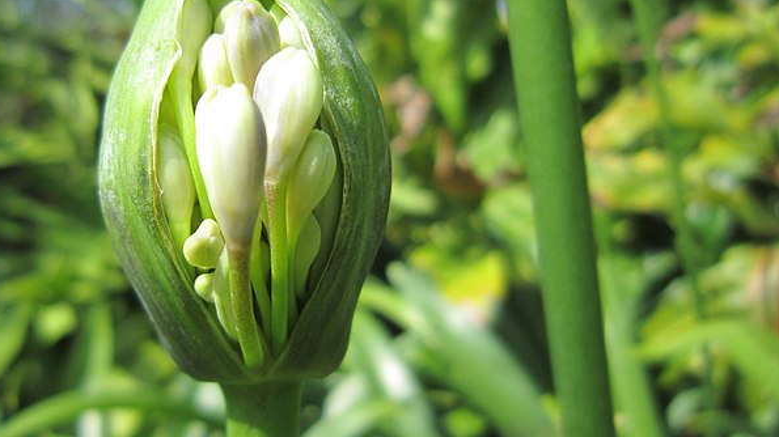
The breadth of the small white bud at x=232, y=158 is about 0.009m.
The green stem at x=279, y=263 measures 0.003m across.
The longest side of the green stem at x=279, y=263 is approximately 0.023m.
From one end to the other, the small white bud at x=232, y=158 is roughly 0.021m.
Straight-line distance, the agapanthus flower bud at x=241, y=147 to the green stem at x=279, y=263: 0.019m.
